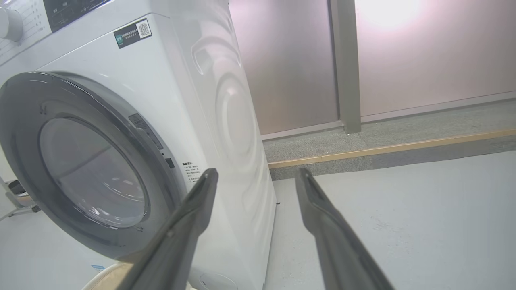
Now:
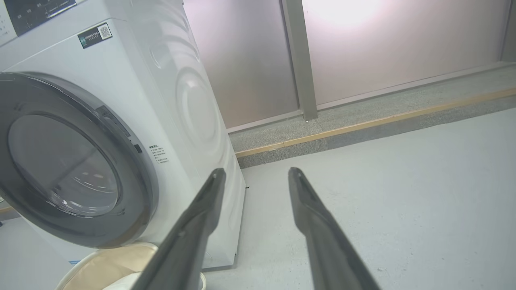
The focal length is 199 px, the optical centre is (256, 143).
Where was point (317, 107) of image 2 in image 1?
[361, 119]
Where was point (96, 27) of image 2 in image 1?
[134, 24]
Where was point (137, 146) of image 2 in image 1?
[169, 160]
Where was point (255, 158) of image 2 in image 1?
[288, 170]
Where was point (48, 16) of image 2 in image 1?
[84, 10]
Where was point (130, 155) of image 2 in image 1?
[160, 170]
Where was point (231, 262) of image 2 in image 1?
out of view
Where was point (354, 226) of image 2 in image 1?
[408, 272]
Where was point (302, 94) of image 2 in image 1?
[344, 104]
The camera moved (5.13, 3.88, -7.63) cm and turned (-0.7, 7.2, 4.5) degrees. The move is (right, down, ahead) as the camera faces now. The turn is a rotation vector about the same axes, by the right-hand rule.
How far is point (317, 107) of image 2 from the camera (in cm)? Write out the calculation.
Same point in image 1: (361, 119)
Lens distortion: small
Corrected for the turn = (361, 119) rotated by (0.7, -7.2, -4.5) degrees = (329, 111)
Parallax in x = 329 − 317 = 12 px
Pixels from centre = 329 − 256 = 73 px
Depth = (focal length × move right − pixels from centre × move ahead) ÷ parallax = (199 × 5.13 − 73 × (-7.63)) ÷ 12 = (1020.87 − (-556.99)) ÷ 12 = 1577.86 ÷ 12 = 131.5 cm
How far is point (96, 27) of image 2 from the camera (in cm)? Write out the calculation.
Same point in image 1: (134, 24)
Lens distortion: too large to triangulate
Depth by eye ≈ 36.5 cm
